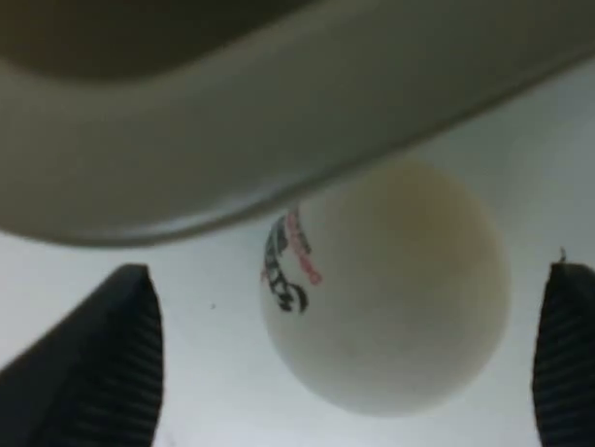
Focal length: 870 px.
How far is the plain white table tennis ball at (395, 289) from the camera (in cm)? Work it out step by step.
True size ≈ 3.7 cm
Edge pixels: (277, 349), (498, 238)
Size in the image = sqrt((498 - 277)^2 + (349 - 238)^2) = 247 px
Depth = focal length * true size / size in the image = 870 * 3.7 / 247 = 13.0 cm
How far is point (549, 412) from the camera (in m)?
0.11
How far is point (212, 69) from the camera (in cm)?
7.5
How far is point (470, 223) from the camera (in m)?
0.13
